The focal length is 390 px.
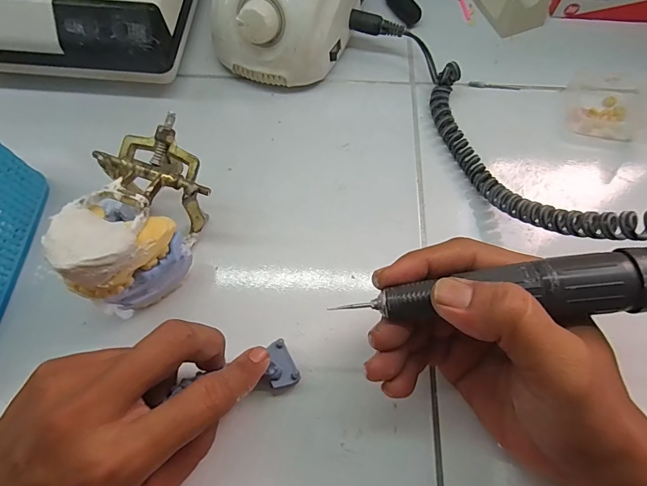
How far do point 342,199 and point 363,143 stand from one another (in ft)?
0.180

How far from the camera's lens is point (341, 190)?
30.0 cm

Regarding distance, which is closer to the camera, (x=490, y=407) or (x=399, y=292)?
(x=399, y=292)

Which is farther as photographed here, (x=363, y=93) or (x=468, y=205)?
(x=363, y=93)

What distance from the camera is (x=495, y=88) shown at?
332 millimetres

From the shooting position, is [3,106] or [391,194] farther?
[3,106]

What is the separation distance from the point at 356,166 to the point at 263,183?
0.243 ft

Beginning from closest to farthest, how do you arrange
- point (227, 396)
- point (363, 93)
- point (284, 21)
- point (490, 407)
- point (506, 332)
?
point (506, 332), point (227, 396), point (490, 407), point (284, 21), point (363, 93)

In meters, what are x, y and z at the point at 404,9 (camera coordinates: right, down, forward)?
(0.075, -0.216, 0.356)

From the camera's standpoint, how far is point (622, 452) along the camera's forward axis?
0.557 ft

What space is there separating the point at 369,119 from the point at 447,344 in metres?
0.192

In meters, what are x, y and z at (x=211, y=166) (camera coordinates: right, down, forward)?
(-0.087, -0.060, 0.305)

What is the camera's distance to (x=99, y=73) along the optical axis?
30.9 cm

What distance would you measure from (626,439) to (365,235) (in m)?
0.179

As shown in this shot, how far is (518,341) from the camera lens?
0.519ft

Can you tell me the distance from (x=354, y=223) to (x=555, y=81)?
0.222 metres

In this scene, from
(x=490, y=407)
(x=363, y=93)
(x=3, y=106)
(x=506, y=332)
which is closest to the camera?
(x=506, y=332)

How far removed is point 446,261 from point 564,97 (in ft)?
0.755

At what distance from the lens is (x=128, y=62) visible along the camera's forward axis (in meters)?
0.294

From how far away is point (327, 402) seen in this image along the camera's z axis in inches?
9.69

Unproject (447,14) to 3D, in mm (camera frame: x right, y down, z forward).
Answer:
(118, -217, 364)

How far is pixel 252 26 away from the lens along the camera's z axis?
28.1 cm

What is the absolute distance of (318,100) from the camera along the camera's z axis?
33.1cm
